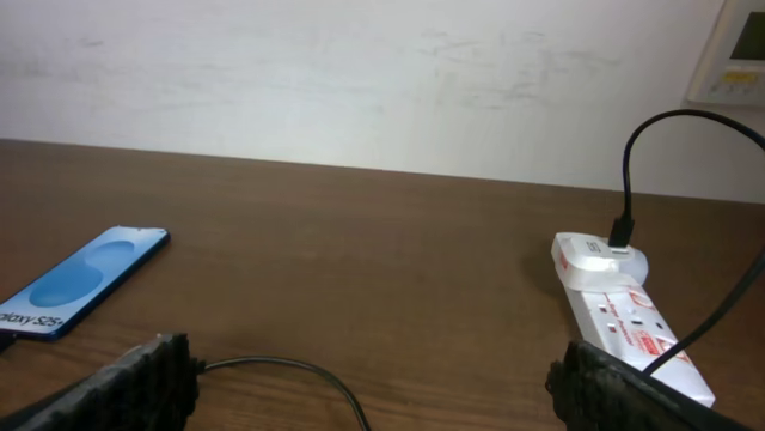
Please find the distance between the close phone and the gripper's fingertips. (Unit: inches)
=> 14.6 inches.
